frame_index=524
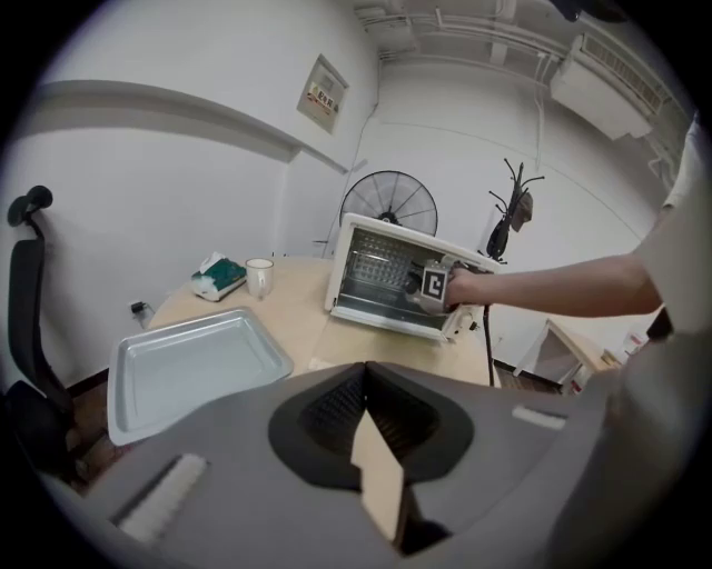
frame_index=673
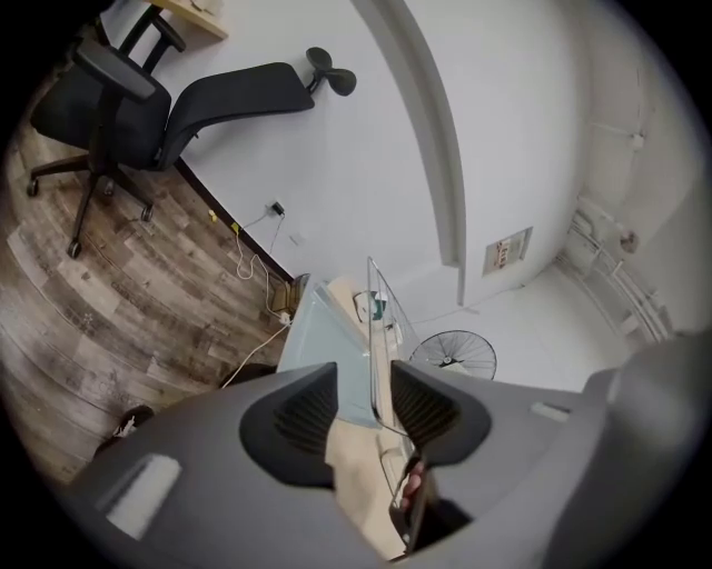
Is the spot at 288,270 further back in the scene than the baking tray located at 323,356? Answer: Yep
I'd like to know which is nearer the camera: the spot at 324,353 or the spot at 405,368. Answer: The spot at 405,368
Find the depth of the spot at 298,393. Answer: Roughly 5.8 cm
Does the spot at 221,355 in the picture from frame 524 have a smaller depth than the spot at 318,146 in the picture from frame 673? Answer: Yep
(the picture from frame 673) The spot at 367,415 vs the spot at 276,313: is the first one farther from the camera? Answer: Nope
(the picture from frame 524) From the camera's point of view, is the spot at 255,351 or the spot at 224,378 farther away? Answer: The spot at 255,351
